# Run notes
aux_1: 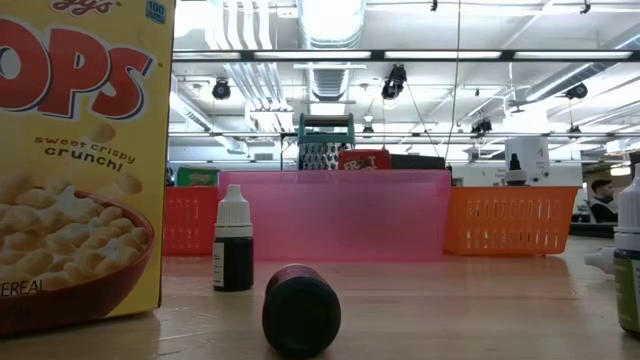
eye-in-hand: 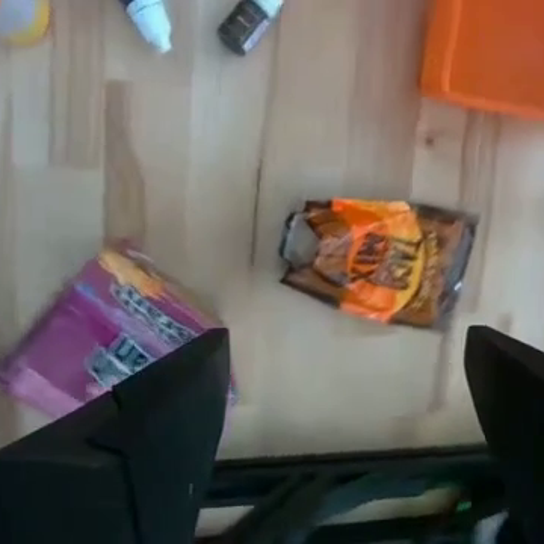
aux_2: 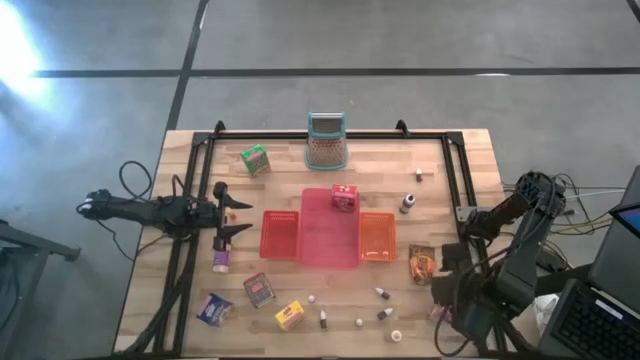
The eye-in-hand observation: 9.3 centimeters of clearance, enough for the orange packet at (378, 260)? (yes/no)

Yes

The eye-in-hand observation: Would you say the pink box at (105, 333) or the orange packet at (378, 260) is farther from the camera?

The orange packet

